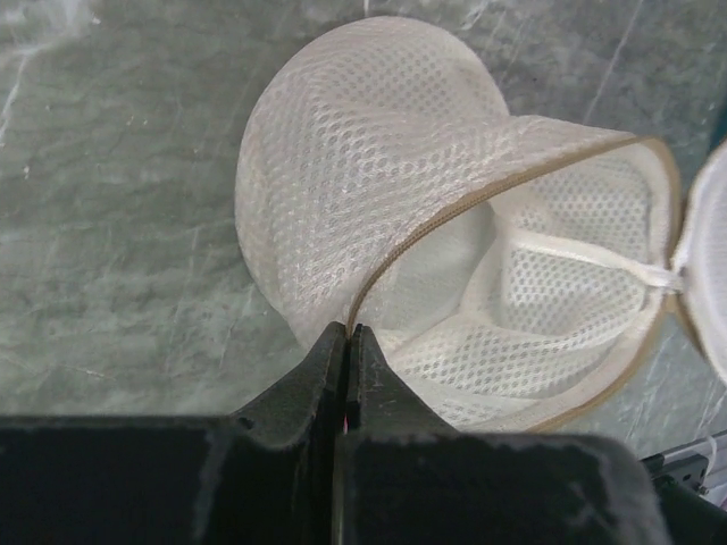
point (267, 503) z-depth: 0.05 m
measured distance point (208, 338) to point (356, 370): 0.13 m
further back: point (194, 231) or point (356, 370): Point (194, 231)
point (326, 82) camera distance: 0.21 m
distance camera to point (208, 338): 0.22 m
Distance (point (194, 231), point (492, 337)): 0.14 m
